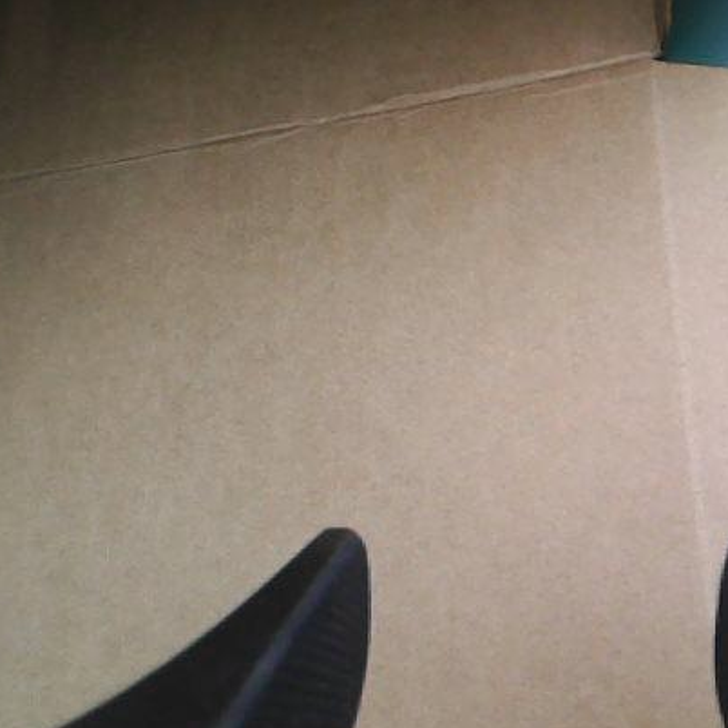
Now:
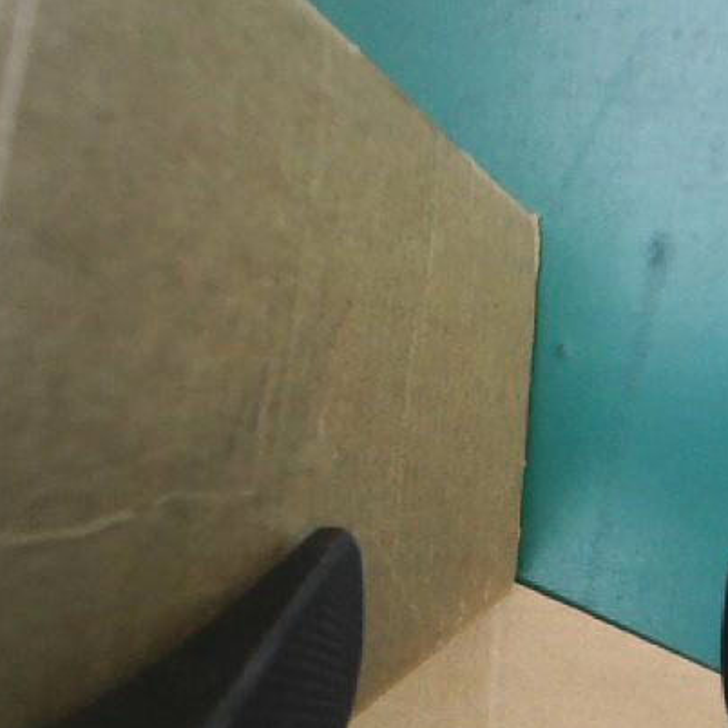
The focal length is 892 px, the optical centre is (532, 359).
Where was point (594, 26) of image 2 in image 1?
out of view
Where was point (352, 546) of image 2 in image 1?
on the gripper
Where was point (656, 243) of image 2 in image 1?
out of view
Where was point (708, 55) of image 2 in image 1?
out of view
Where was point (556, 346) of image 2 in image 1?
out of view
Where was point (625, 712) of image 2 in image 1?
out of view
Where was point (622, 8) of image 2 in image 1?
out of view
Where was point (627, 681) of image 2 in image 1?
out of view
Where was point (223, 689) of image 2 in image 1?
on the gripper
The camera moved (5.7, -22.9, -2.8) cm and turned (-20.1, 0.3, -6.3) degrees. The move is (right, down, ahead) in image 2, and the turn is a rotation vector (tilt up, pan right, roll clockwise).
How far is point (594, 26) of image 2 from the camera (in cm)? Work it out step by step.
In image 1: out of view, so can't triangulate
Depth by eye ≈ 24.2 cm
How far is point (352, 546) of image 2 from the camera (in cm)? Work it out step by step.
In image 1: it moves with the camera, so can't triangulate
Depth by eye ≈ 11.4 cm
